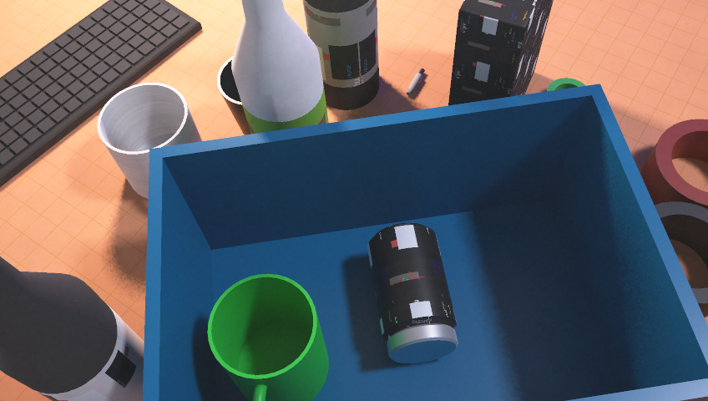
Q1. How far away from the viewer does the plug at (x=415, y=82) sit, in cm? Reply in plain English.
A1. That's 77.1 cm.

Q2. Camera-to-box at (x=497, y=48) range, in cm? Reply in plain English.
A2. About 56.2 cm from the camera.

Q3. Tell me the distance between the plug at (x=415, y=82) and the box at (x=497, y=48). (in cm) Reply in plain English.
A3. 21.5 cm

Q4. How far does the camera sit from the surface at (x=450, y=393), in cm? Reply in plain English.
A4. 58.8 cm or so.

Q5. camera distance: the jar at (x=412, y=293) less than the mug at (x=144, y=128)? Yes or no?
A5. yes

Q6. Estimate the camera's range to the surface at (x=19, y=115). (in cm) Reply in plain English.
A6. About 76.6 cm.

